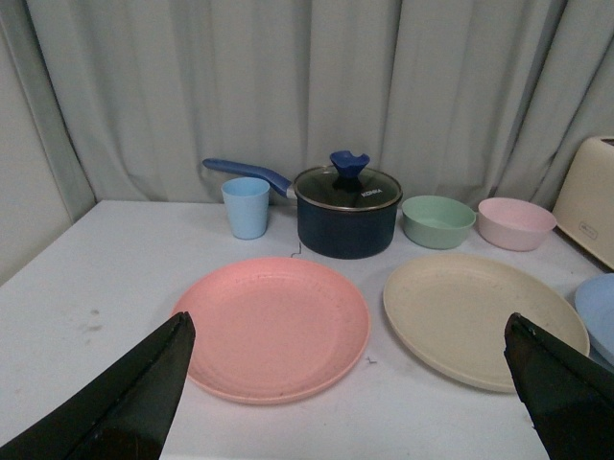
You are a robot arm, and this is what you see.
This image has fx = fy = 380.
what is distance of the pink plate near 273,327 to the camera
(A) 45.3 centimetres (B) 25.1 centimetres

(A)

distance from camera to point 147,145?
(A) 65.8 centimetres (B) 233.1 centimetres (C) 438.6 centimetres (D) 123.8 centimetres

(A)

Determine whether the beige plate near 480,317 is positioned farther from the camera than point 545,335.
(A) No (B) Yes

(B)

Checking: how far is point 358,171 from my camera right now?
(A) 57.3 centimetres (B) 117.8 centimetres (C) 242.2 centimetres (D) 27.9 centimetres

(A)

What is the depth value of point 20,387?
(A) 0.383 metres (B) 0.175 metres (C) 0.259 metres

(A)

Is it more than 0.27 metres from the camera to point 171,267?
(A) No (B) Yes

(B)

